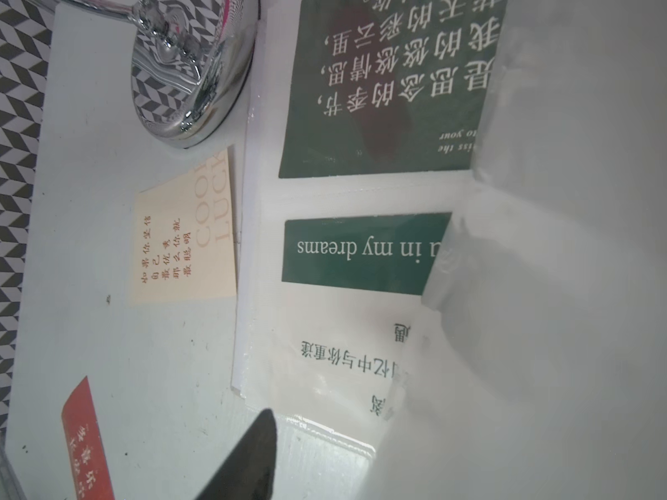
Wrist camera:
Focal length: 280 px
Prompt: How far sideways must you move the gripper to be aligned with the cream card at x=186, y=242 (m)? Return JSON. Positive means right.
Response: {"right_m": -0.120}

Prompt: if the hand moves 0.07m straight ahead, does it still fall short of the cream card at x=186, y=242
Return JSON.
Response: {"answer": true}

